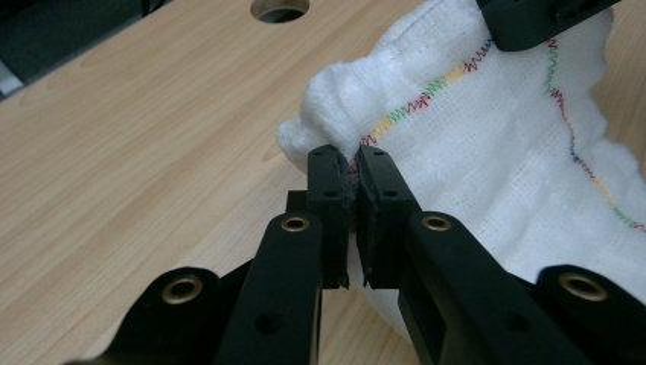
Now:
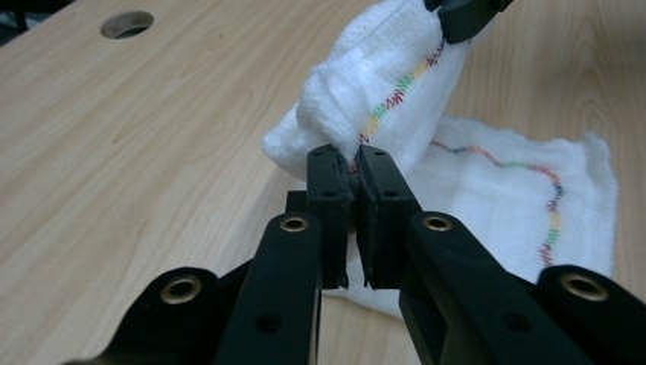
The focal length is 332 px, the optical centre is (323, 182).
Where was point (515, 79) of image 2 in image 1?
out of view
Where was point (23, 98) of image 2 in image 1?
[169, 80]
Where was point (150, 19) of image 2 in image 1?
[303, 2]
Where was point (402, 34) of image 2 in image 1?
moved
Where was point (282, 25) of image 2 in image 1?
hidden
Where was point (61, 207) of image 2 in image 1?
[207, 237]
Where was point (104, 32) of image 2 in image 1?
[253, 11]
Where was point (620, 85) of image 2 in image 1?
out of view
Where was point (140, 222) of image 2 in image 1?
hidden
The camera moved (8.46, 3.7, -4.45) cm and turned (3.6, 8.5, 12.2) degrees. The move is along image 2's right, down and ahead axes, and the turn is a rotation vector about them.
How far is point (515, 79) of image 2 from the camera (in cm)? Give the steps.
Same point in image 1: out of view, so can't triangulate
Depth by eye: about 25.2 cm
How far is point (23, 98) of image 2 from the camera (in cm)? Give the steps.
Same point in image 1: (169, 80)
Lens distortion: small
Without the rotation = (169, 80) rotated by (-3.6, -8.5, -12.2) degrees = (89, 137)
Disparity in x = 89 - 23 = 66 px
Pixels from centre = 89 - 323 = -234 px
Depth = (focal length * move right - pixels from centre * move ahead) / disparity = (332 * 8.46 - (-234) * (-4.45)) / 66 = (2808.72 - 1041.3) / 66 = 1767.42 / 66 = 26.8 cm
